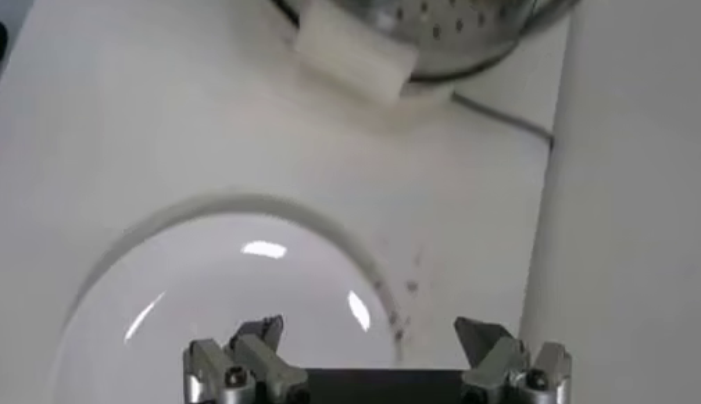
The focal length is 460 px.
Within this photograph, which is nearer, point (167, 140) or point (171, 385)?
point (171, 385)

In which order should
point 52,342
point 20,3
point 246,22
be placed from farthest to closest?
point 20,3, point 246,22, point 52,342

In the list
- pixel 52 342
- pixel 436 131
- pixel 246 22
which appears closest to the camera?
pixel 52 342

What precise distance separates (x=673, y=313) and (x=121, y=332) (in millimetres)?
489

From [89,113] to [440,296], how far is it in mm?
406

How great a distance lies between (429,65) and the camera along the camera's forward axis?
36.9 centimetres

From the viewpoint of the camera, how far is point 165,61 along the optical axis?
469 millimetres

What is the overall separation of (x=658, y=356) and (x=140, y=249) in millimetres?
467

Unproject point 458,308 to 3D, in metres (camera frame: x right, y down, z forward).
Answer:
(0.123, 0.122, 0.518)

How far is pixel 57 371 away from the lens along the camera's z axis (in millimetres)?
377

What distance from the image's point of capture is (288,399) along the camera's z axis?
0.476 ft

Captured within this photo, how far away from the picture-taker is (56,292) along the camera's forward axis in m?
0.406

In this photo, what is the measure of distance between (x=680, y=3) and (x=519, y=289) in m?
0.349

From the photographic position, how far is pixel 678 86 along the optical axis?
1.517 feet

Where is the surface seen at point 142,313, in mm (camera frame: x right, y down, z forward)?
(-191, 102, 417)

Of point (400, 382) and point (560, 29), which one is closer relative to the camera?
point (400, 382)

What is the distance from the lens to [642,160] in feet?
1.548

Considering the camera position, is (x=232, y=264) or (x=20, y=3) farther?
(x=20, y=3)

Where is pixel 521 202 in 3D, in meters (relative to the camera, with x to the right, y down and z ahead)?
(0.209, 0.000, 0.564)

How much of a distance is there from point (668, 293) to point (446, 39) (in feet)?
0.979

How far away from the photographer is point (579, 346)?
0.473 metres

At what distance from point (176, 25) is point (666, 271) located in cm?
53.0

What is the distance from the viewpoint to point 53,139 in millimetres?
426
